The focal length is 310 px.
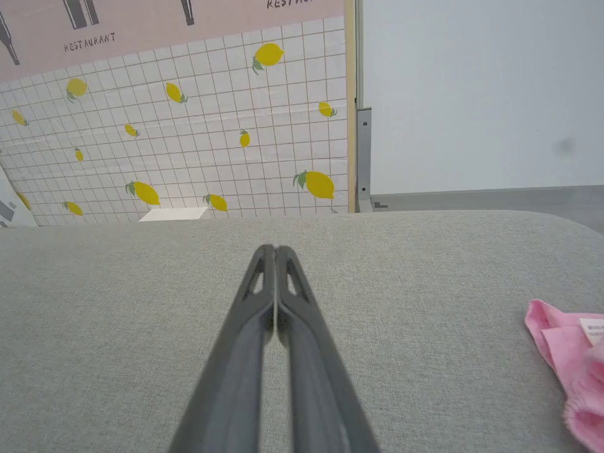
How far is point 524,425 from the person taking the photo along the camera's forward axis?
0.20 m

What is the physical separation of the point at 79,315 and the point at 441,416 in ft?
1.03

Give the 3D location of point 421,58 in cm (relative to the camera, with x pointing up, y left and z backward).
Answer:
(40.9, -29.0, -79.0)

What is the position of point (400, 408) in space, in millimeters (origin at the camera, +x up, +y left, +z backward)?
(-116, -63, -207)

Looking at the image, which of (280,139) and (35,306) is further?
(280,139)

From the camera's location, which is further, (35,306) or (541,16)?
(541,16)

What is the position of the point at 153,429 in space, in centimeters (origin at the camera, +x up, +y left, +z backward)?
(-13.3, 9.6, -19.1)

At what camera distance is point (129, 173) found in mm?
890

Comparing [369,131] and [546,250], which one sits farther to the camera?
[369,131]

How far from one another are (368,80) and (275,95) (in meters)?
0.26

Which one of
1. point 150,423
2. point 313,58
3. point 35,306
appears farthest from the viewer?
point 313,58

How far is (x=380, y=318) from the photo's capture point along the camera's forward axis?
270 mm

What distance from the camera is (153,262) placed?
0.35 m

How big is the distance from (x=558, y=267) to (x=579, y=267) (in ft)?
0.06

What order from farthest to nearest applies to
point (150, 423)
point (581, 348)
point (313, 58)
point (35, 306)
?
point (313, 58) → point (35, 306) → point (581, 348) → point (150, 423)

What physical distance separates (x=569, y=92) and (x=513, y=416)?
2.975ft

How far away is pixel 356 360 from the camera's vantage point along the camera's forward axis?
9.30 inches

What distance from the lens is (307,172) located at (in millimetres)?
820

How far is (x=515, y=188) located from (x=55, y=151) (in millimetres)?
1373

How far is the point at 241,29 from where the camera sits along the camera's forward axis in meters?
0.67

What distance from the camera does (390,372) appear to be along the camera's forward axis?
0.23 metres

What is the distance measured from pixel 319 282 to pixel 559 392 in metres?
0.18

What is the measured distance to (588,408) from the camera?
0.612 feet
